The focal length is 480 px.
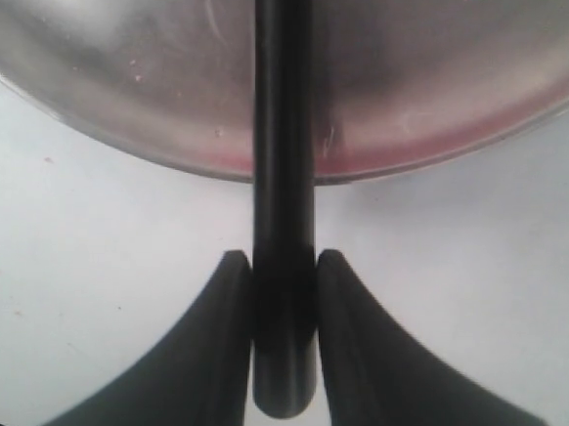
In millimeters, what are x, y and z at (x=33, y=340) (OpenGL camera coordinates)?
(-107, -54, -210)

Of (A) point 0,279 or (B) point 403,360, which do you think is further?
(A) point 0,279

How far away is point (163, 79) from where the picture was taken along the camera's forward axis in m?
0.156

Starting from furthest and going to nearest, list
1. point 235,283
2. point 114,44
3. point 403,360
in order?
point 114,44
point 235,283
point 403,360

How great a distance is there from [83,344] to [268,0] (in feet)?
0.541

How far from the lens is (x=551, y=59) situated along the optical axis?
140 mm

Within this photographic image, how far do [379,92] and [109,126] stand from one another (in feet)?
0.293

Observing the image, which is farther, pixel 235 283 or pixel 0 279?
pixel 0 279

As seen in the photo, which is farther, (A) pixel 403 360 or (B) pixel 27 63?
(B) pixel 27 63

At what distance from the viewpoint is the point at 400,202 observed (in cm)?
17.0

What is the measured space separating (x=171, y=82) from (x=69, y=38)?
0.035 m

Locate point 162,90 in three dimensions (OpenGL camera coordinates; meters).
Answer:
(-0.040, 0.041, -0.157)

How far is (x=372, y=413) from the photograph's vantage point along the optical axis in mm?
62

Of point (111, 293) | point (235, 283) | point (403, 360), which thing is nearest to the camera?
point (403, 360)

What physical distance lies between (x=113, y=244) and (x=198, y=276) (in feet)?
0.115

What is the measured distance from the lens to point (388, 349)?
79 mm

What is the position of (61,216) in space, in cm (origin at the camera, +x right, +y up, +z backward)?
(-8.6, -0.1, -18.5)

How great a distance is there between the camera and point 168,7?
148 millimetres

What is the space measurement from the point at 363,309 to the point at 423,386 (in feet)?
0.074

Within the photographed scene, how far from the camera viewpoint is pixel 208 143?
0.523ft

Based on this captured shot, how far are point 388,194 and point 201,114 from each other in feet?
0.229

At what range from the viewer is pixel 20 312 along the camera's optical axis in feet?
0.672

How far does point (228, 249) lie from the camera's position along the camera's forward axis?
18.3 centimetres
